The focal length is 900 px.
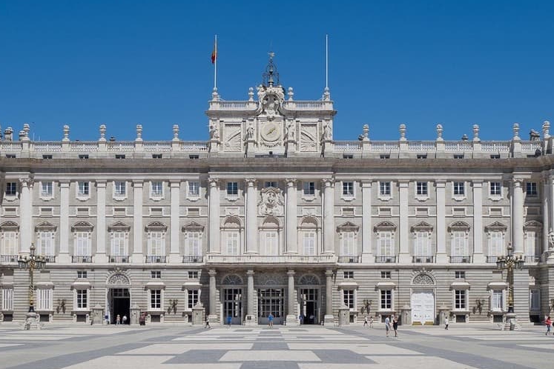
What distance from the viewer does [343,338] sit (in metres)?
50.2

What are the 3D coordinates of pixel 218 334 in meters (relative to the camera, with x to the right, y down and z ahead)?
(-3.75, 9.61, 57.46)

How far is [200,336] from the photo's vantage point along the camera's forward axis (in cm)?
5358

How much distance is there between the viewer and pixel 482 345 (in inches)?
1708

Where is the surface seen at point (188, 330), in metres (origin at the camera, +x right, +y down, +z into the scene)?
(-6.46, 10.63, 65.14)

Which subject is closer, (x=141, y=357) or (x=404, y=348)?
(x=141, y=357)

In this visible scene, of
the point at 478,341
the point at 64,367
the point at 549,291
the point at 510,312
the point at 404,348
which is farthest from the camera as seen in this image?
the point at 549,291

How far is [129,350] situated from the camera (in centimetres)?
3852

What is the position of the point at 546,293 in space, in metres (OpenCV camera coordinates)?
(23.89, 9.62, 79.73)

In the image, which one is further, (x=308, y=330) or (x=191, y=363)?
(x=308, y=330)

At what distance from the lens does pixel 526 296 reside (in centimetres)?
7946

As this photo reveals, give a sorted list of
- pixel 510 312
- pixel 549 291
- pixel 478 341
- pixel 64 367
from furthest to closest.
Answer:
pixel 549 291 > pixel 510 312 > pixel 478 341 > pixel 64 367

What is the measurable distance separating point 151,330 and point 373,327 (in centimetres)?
1798

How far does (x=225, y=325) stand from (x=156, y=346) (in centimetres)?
3761

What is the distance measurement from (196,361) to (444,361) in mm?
8851

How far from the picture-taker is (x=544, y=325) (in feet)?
254

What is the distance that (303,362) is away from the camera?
30815mm

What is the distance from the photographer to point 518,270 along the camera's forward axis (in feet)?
256

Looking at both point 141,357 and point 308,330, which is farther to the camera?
point 308,330

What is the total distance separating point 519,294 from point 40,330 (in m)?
41.7

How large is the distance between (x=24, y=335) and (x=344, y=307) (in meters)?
32.2

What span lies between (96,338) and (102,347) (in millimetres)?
8991

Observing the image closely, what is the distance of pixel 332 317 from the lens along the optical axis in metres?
79.4
